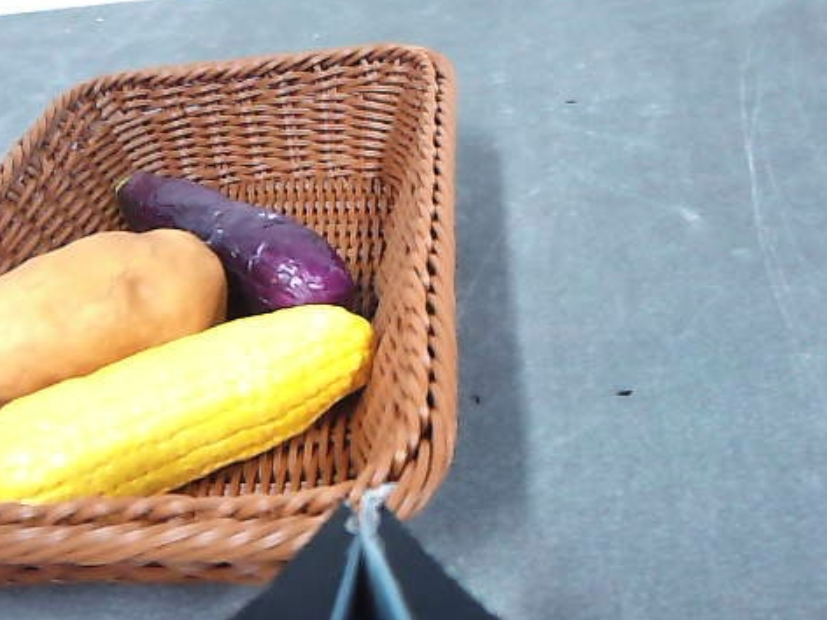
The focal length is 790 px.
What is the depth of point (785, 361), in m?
0.284
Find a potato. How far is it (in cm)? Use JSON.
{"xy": [102, 298], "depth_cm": 24.6}
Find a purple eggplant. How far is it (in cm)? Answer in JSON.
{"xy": [281, 265], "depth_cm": 28.1}
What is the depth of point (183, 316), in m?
0.259
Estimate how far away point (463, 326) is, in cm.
32.1
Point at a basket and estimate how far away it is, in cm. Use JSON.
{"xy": [335, 137], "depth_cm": 39.6}
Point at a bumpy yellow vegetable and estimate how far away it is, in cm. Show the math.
Position in the image: (200, 403)
Opposite edges: (144, 350), (192, 478)
Apparent span = sqrt((192 - 144)^2 + (478 - 350)^2) = 137 px
Actual span ≈ 4.2 cm
Depth = focal length * actual span / apparent span = 790 * 4.2 / 137 = 24.2 cm
